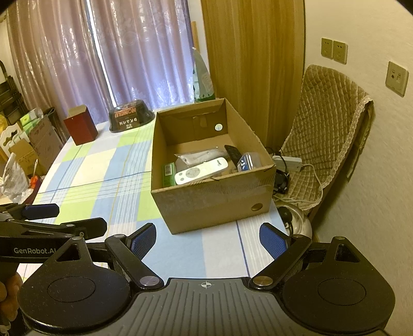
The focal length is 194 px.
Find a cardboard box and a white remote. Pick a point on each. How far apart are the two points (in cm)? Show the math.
Cardboard box: at (206, 207), depth ~ 34.3 cm
White remote: at (201, 170), depth ~ 40.9 cm
Gap across the image ~ 6.8 cm
Depth gap = 40.9 - 34.3 = 6.6 cm
Total distance = sqrt(gap across the image**2 + depth gap**2) = sqrt(6.8**2 + 6.6**2) = 9.5 cm
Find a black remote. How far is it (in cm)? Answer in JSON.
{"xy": [231, 151], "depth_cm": 51.0}
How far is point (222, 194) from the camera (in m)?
0.327
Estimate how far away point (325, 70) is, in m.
0.599
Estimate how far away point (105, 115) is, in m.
1.645
